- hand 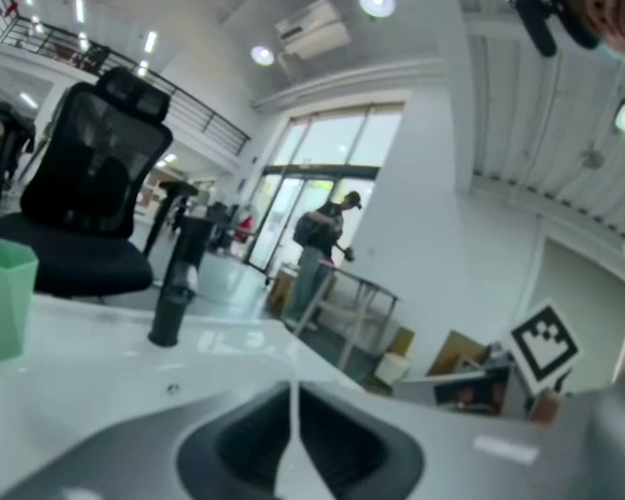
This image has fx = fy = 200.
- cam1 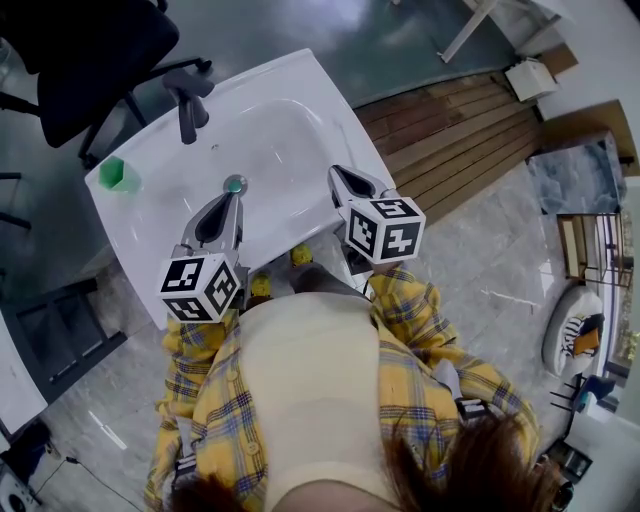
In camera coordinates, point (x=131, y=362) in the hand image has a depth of 0.15 m.
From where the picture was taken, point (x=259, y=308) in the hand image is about 2.14 m away.
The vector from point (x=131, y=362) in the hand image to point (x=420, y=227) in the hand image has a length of 2.94 m.
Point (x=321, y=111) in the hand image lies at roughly 4.82 m from the camera.
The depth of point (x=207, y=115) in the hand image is 4.53 m.
